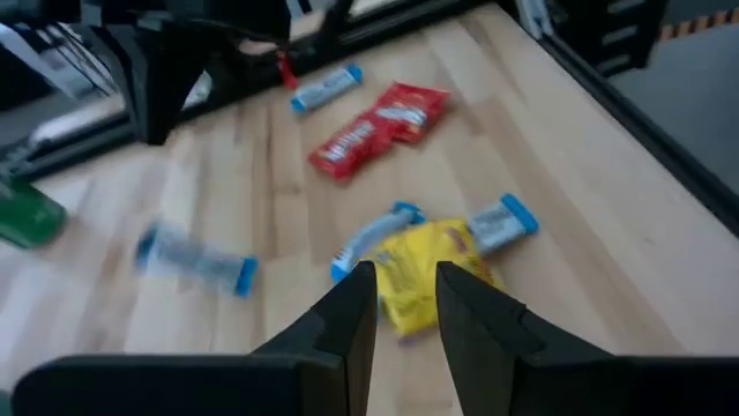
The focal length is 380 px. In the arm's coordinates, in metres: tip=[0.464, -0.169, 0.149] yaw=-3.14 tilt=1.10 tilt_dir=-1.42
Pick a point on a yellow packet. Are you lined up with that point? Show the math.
Yellow packet: pixel (437, 242)
Going straight down, the gripper lands at: (458, 408)
Offset right in the image ≈ 0.002 m
Offset up in the image ≈ 0.093 m
Image right, in the arm's axes = (cos(yaw), sin(yaw)) = (cos(-3.14), sin(-3.14)) = (-1.000, -0.002)
Image up, in the arm's axes = (-sin(yaw), cos(yaw)) = (0.002, -1.000)
Move = offset right × image right + offset up × image up = 0.002 × (-1.000, -0.002) + 0.093 × (0.002, -1.000) = (-0.002, -0.093) m
Goal = tip + move = (0.464, -0.169) + (-0.002, -0.093) = (0.462, -0.262) m
Distance to move = √((-0.002)² + (-0.093)²) = 0.093 m
Lined up (within 0.02 m)? 0.093 ≥ 0.02, so no
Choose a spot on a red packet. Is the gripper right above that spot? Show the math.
Red packet: pixel (409, 104)
Going straight down, the gripper lands at: (458, 408)
Offset right in the image ≈ -0.007 m
Offset up in the image ≈ 0.274 m
Image right, in the arm's axes = (cos(yaw), sin(yaw)) = (cos(-3.14), sin(-3.14)) = (-1.000, -0.002)
Image up, in the arm's axes = (-sin(yaw), cos(yaw)) = (0.002, -1.000)
Move = offset right × image right + offset up × image up = -0.007 × (-1.000, -0.002) + 0.274 × (0.002, -1.000) = (0.008, -0.274) m
Goal = tip + move = (0.464, -0.169) + (0.008, -0.274) = (0.472, -0.443) m
Distance to move = √(0.008² + (-0.274)²) = 0.274 m
Lined up (within 0.02 m)? 0.274 ≥ 0.02, so no
